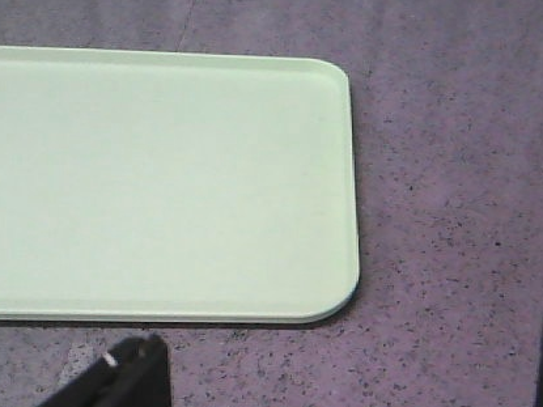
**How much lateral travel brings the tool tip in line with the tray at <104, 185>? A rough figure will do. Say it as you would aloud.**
Left fifteen centimetres.

